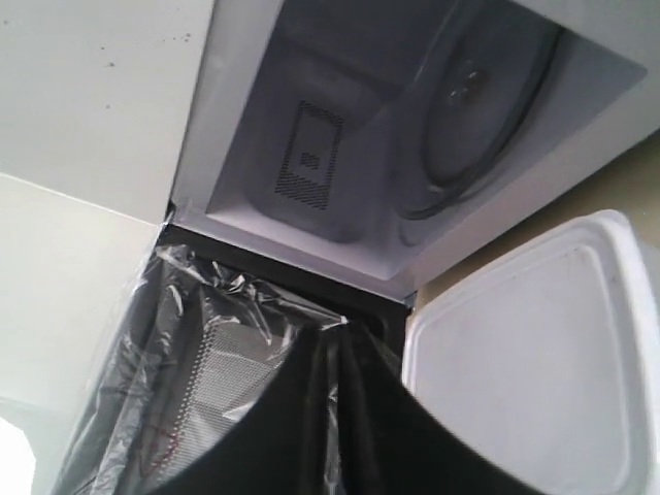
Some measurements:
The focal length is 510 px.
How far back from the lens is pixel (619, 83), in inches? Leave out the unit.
11
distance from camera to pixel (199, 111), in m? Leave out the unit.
0.32
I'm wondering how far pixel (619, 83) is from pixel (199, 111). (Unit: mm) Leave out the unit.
242
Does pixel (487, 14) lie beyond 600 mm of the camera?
No
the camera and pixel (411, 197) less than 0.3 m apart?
No
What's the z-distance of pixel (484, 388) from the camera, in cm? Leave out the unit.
27
